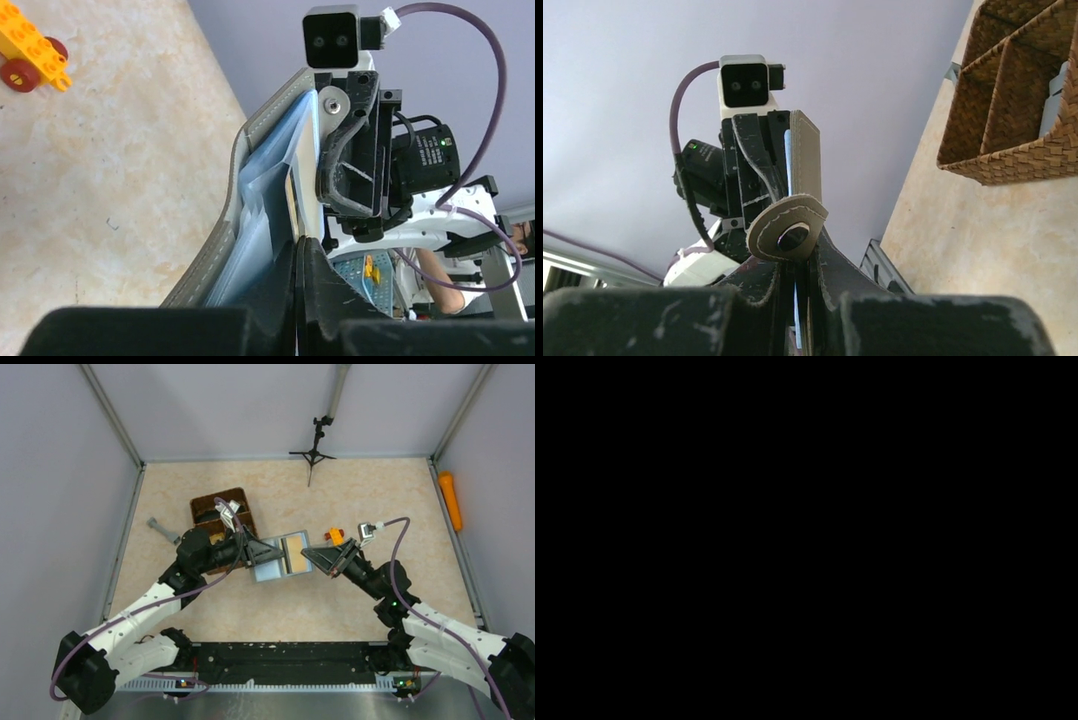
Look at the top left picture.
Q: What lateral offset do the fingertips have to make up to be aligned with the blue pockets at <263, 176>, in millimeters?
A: left: 13 millimeters
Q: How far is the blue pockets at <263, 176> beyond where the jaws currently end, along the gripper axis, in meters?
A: 0.005 meters
